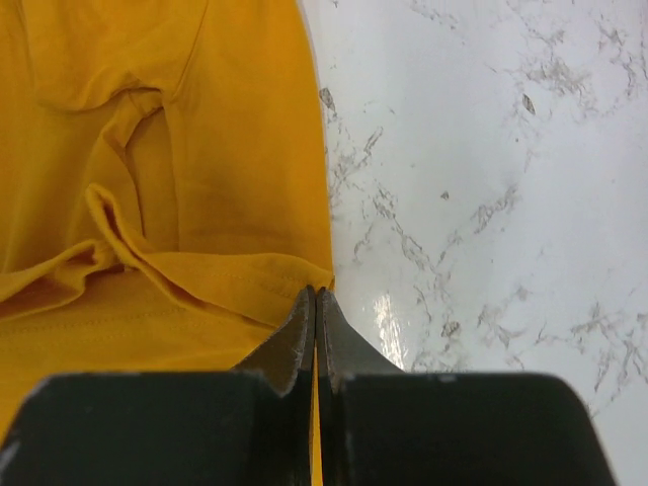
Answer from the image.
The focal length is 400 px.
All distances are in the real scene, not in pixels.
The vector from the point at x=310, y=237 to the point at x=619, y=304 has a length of 20cm.
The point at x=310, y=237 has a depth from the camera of 23cm.
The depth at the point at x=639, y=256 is 25cm.
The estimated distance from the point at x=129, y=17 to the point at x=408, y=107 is 17cm.
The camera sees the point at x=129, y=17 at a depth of 23cm.
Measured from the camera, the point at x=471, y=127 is 25cm away.
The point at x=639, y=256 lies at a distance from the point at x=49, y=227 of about 36cm.
